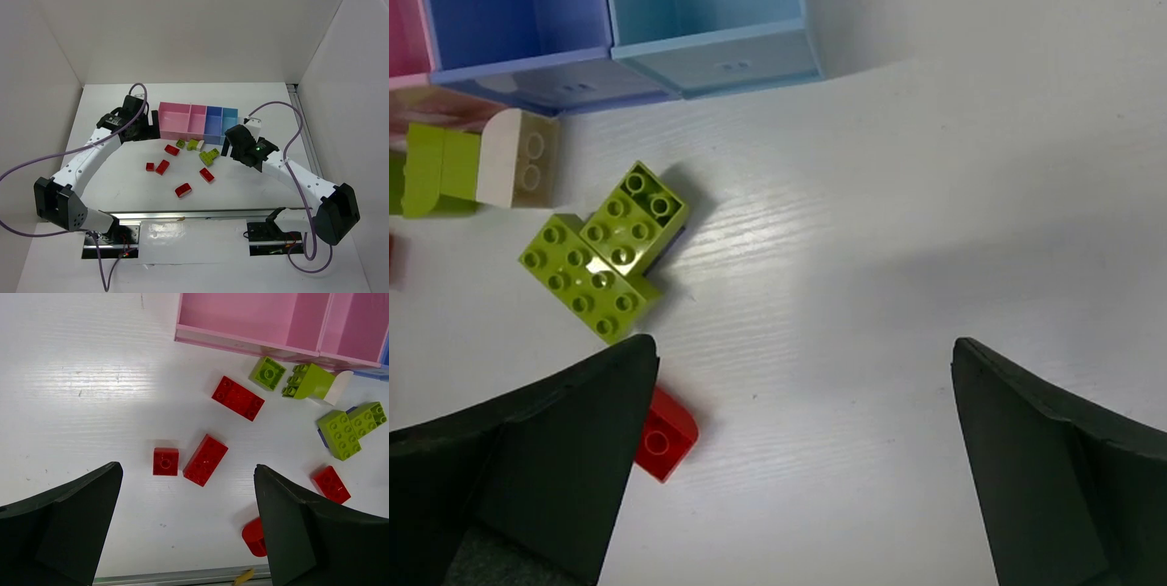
How far must you still advance to be level with the whitish brick at [522, 161]? ~12.3 cm
left/right distance from the fingertips to the whitish brick at [522, 161] Left: 14.1 cm
What's the distance between the gripper's fingertips and the darker blue bin at [514, 23]? ~22.8 cm
